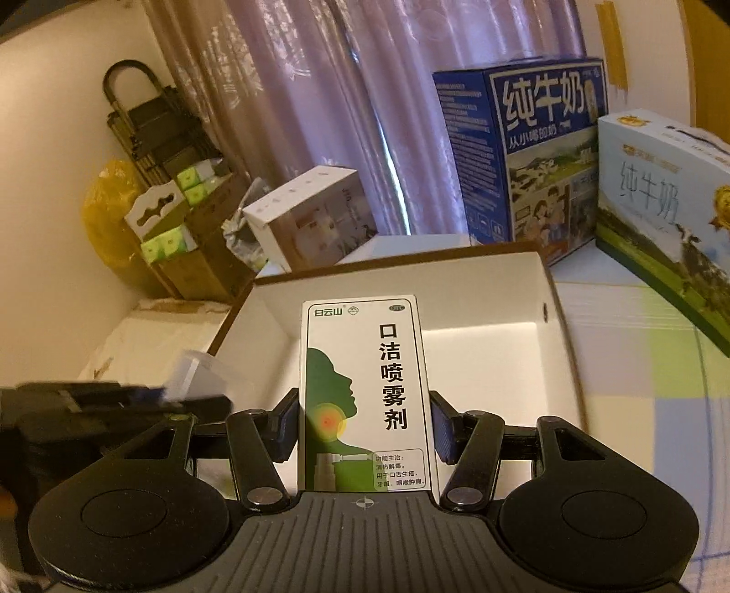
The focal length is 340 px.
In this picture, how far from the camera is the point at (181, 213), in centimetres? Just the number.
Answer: 126.3
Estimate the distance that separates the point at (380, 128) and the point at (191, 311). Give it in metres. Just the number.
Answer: 1.074
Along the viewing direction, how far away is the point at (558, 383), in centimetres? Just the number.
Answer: 26.0
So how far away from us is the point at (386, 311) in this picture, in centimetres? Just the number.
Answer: 14.6
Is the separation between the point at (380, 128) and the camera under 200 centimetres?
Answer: Yes.
